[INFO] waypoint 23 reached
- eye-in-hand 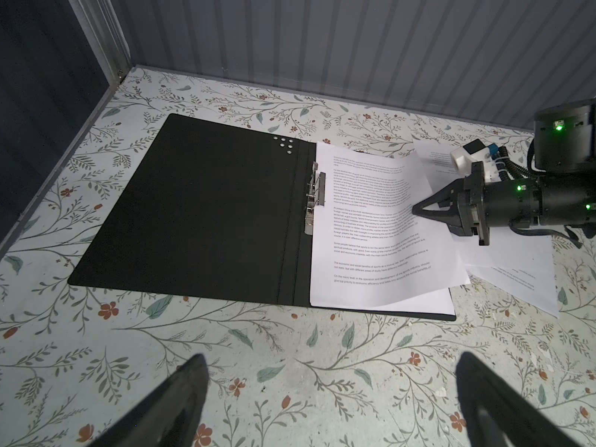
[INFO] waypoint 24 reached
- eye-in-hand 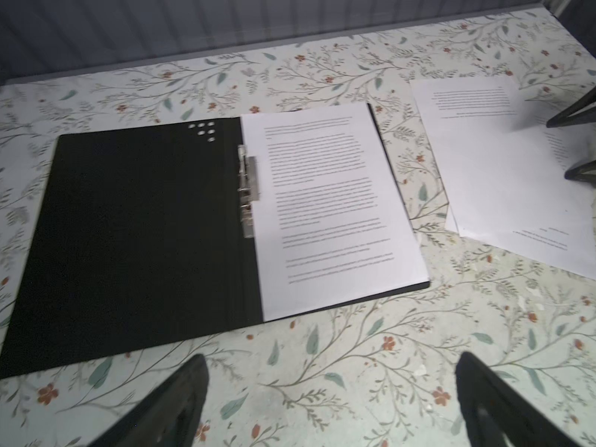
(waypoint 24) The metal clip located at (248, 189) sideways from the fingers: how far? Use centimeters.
11.3 cm left

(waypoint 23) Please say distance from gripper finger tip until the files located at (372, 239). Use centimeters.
31.7 cm

